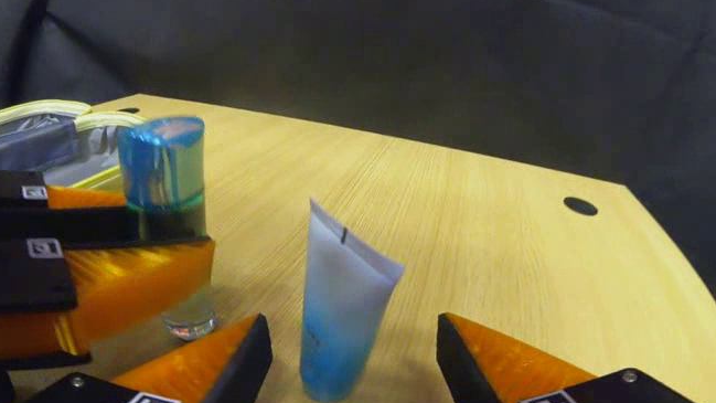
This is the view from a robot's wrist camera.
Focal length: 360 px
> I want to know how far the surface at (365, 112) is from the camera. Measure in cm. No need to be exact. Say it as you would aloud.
Fifty-eight centimetres.
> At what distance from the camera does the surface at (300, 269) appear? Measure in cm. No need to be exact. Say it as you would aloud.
Twenty-eight centimetres.
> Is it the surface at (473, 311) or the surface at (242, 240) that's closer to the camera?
The surface at (473, 311).
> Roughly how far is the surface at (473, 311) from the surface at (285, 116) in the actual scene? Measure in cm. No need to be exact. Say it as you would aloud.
Fifty-three centimetres.
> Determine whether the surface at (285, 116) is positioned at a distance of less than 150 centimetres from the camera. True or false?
True.
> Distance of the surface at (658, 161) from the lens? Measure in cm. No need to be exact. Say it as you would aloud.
Forty-three centimetres.
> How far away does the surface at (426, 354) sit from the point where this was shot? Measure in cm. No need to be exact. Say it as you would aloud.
Twenty-one centimetres.
